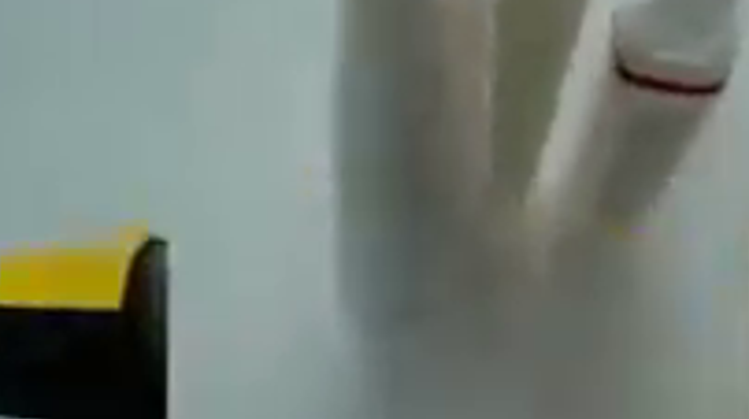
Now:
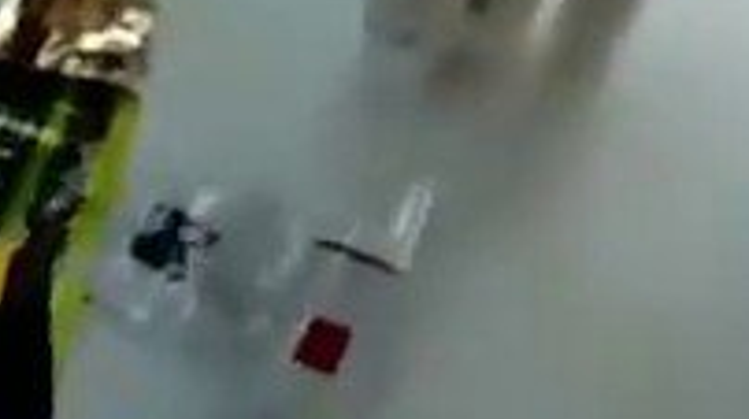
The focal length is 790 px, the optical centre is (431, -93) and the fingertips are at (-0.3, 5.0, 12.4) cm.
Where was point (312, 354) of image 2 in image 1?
out of view
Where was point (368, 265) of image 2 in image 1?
out of view
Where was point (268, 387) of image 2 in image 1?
out of view
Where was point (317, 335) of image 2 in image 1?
out of view
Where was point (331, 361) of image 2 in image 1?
out of view
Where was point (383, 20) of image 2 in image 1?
[374, 306]
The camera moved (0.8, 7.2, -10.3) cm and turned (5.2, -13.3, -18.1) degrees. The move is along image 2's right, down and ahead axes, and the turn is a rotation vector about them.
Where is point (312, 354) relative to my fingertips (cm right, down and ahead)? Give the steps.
Same point in image 1: out of view, so can't triangulate
Depth ≈ 17.3 cm
Right of the camera ≈ -3.0 cm
Down from the camera ≈ 11.2 cm
From the fingertips = (right, down, depth) - fingertips = (-3.0, 11.2, 17.3) - (-0.3, 5.0, 12.4) = (-2.7, 6.2, 4.9) cm
Between the fingers? no
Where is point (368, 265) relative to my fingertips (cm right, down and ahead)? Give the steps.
Same point in image 1: out of view, so can't triangulate
Depth ≈ 19.8 cm
Right of the camera ≈ -1.7 cm
Down from the camera ≈ 9.7 cm
From the fingertips = (right, down, depth) - fingertips = (-1.7, 9.7, 19.8) - (-0.3, 5.0, 12.4) = (-1.4, 4.7, 7.4) cm
Between the fingers? no
